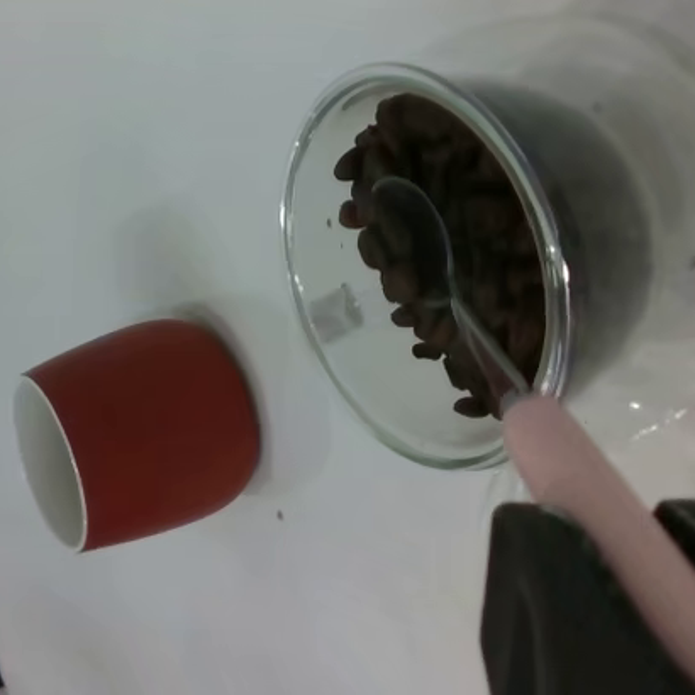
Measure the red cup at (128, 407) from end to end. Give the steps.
Physical span ≈ 8.7 cm
Edges: (104, 335), (169, 528)
Span in the image = √((169 − 104)² + (528 − 335)²) = 204 px
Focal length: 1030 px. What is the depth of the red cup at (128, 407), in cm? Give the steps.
Distance = focal length × physical span / span in the image = 1030 × 8.7 / 204 = 43.9 cm
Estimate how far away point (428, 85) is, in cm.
19.3
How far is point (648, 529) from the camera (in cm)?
11.3
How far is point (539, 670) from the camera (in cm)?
9.0
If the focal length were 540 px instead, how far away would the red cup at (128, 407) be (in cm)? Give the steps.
Distance = focal length × physical span / span in the image = 540 × 8.7 / 204 = 23.0 cm
